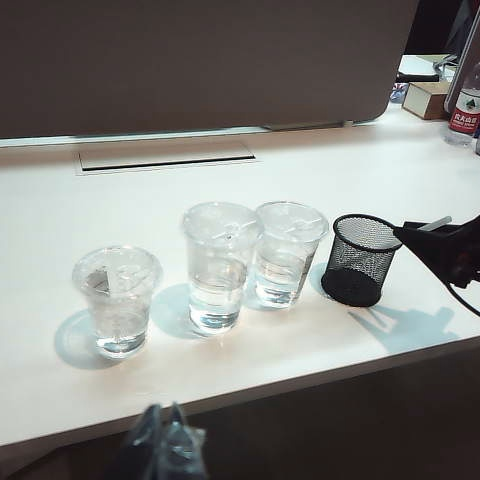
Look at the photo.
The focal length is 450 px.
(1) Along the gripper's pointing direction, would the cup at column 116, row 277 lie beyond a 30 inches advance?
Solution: Nope
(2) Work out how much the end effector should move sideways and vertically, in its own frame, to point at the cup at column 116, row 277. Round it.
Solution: You'd move 4 inches left and 8 inches down.
